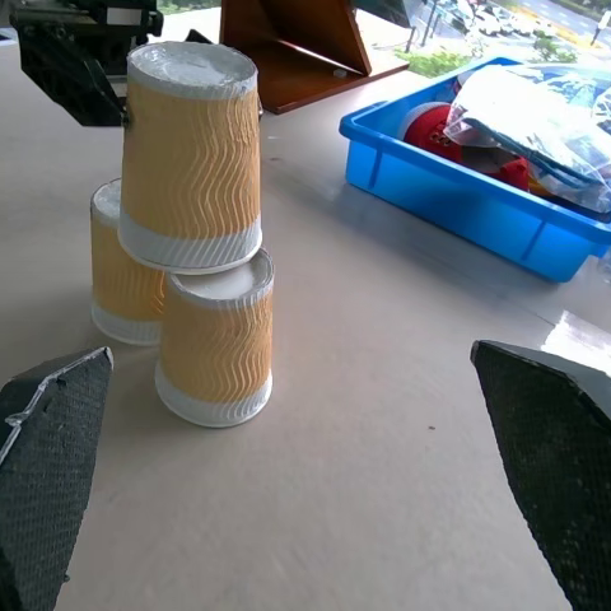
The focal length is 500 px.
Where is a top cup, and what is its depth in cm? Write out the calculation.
Pixel: (191, 164)
Opposite edges: (190, 43), (190, 273)
Size in pixels = 273 - 43 = 230 px
Real size ≈ 10.4 cm
Depth = focal length × real size / size in pixels = 500 × 10.4 / 230 = 22.6 cm
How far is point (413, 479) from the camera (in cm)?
26.0
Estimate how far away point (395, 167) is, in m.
0.44
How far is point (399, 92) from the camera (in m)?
0.67
